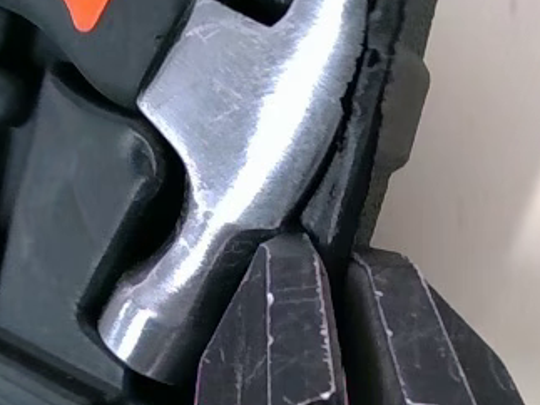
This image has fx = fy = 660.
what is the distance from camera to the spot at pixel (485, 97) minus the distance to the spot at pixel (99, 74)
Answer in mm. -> approximately 22 millimetres
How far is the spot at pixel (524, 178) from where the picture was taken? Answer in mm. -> approximately 126 millimetres
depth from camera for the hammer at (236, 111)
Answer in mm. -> approximately 101 millimetres
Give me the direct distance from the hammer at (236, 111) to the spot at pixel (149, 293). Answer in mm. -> approximately 33 millimetres
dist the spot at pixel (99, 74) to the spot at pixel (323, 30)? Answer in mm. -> approximately 39 millimetres
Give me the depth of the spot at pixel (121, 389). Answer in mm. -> approximately 111 millimetres
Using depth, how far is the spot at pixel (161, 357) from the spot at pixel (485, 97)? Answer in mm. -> approximately 81 millimetres
